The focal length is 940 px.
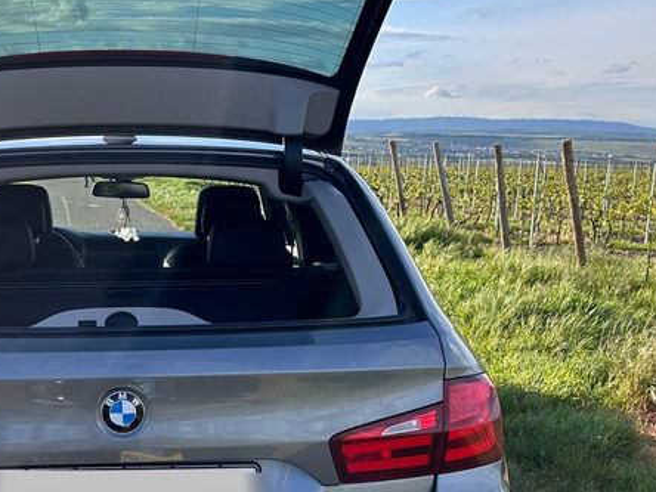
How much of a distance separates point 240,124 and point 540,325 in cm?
516

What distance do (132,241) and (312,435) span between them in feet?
10.0

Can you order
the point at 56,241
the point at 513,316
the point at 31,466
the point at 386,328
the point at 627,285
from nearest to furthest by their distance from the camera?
1. the point at 31,466
2. the point at 386,328
3. the point at 56,241
4. the point at 513,316
5. the point at 627,285

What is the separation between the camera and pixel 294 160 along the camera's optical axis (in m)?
2.70

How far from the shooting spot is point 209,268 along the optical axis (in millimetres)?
3065

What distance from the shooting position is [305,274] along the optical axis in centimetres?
307

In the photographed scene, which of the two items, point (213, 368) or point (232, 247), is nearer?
point (213, 368)

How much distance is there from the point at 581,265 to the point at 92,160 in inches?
358

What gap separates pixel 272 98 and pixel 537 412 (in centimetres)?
312

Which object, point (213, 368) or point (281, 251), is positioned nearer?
point (213, 368)

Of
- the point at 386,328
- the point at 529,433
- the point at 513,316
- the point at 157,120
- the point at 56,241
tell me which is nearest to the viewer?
the point at 386,328

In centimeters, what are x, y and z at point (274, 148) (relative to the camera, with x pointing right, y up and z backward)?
(-17, 29, -288)

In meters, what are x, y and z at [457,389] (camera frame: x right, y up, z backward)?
(0.28, -0.32, -2.11)

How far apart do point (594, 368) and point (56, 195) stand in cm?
618

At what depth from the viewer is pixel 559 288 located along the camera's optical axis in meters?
8.96

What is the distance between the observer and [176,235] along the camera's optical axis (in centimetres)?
507

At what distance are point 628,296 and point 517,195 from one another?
31018 mm

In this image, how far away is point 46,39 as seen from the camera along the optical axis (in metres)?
2.88

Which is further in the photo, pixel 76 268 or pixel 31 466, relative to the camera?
pixel 76 268

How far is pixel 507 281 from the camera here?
9474 mm

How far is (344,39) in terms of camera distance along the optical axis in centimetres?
315

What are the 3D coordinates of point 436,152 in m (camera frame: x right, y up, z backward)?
(2.07, 1.79, -19.09)

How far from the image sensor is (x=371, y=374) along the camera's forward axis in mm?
1989
